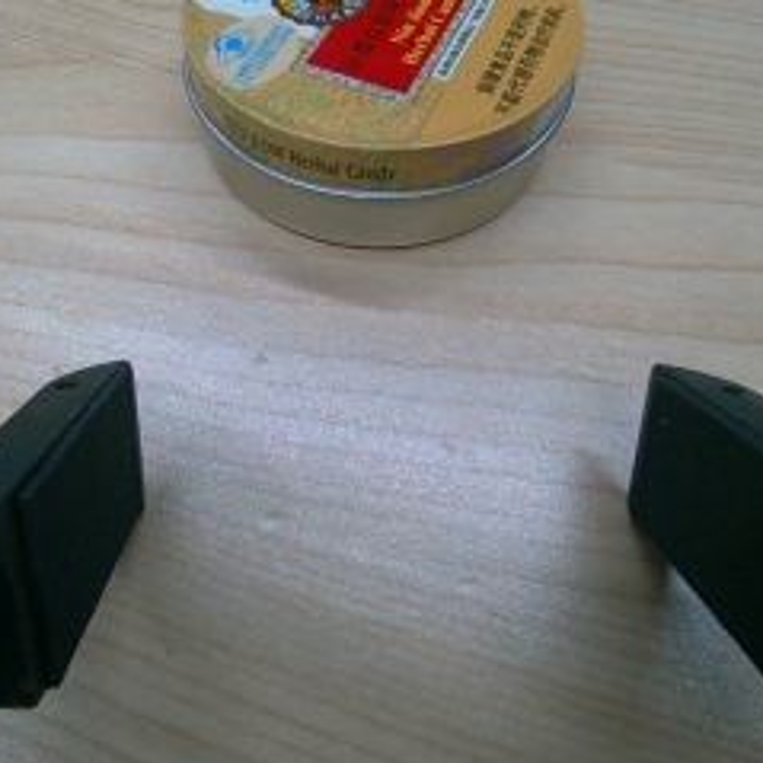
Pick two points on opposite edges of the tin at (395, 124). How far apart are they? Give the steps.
Real size ~ 6.1 cm
Endpoints: (202, 124), (560, 124)
Apparent size = 560 - 202 = 358 px
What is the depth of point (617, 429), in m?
0.109
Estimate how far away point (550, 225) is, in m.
0.128
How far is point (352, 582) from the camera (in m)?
0.098
